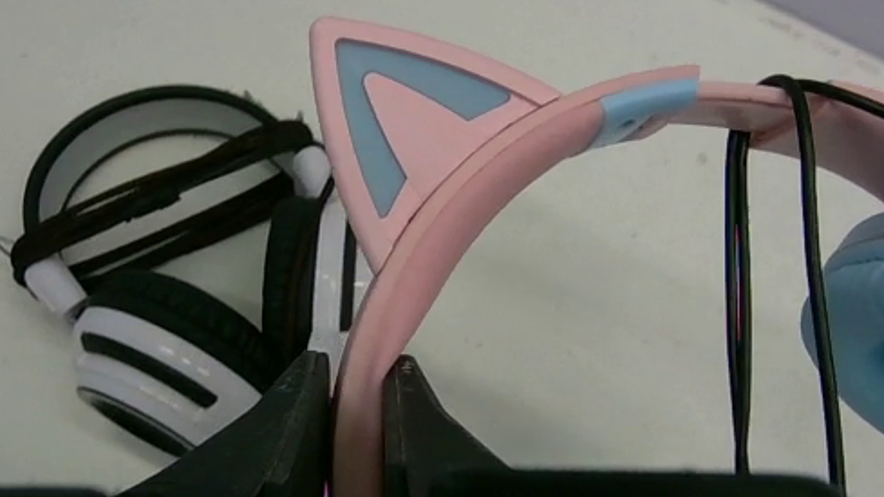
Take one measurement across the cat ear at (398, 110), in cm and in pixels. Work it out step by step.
Real size ≈ 4.1 cm
Edge pixels: (315, 24), (454, 169)
Apparent size = √((454 - 315)² + (169 - 24)²) = 201 px
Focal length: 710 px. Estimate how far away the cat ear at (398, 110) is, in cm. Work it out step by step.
Distance from the camera = focal length · real size / apparent size = 710 · 4.1 / 201 = 14.5 cm
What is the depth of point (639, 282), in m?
0.421
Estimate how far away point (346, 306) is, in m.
0.289
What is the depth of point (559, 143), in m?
0.146
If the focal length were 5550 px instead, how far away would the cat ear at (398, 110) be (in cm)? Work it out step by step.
Distance from the camera = focal length · real size / apparent size = 5550 · 4.1 / 201 = 113.2 cm
